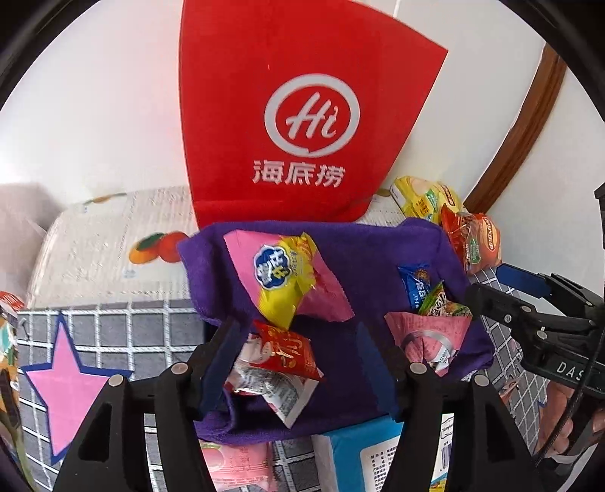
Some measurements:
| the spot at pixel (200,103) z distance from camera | 0.138 m |
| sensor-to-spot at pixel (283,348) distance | 0.162 m |
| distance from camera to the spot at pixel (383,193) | 0.405 m |
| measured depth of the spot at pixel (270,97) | 0.148 m |
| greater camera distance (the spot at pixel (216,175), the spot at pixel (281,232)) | the spot at pixel (281,232) |
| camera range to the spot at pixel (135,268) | 0.223 m |
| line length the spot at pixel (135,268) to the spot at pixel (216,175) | 0.144 m |
